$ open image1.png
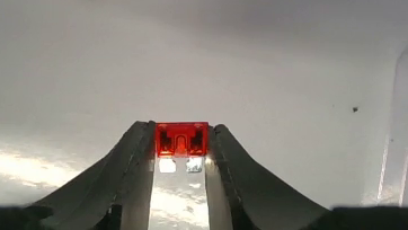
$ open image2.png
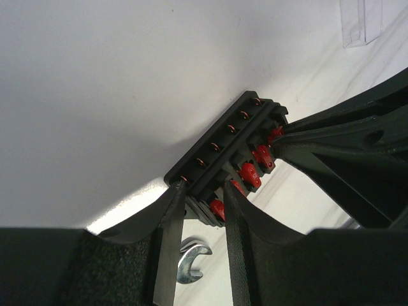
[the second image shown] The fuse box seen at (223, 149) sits 2.8 cm from the gripper's fingertips.
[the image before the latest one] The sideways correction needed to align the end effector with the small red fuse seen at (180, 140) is 0.3 cm right.
